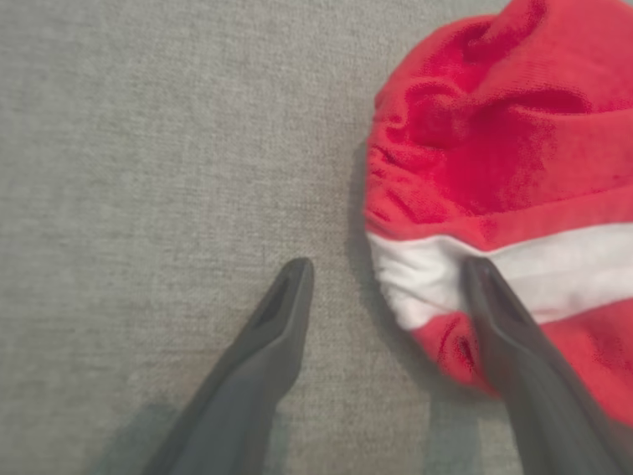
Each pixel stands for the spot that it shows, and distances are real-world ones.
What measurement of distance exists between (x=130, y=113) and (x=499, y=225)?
3.90 inches

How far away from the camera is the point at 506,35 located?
9.3 cm

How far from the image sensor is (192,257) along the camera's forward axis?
0.103 meters

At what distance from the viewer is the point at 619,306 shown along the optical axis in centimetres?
8.2

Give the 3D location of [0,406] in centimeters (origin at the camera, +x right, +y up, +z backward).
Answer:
(-5.9, -3.2, -8.7)

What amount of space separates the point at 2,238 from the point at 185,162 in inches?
1.61

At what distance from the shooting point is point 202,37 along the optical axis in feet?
0.428

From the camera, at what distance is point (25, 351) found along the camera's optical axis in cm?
9.1

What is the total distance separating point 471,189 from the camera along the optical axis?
0.101 m

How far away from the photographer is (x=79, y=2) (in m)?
0.127

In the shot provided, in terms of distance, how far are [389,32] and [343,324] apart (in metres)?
0.112

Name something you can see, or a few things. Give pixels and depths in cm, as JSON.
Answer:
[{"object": "red shorts", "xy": [615, 255], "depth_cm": 8.7}]

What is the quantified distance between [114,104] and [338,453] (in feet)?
0.338

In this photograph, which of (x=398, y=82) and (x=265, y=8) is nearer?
(x=398, y=82)

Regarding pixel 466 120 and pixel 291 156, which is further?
pixel 291 156

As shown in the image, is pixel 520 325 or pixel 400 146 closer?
pixel 520 325

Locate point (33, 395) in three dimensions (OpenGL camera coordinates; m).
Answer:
(-0.054, -0.031, -0.088)

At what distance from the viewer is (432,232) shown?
97 mm
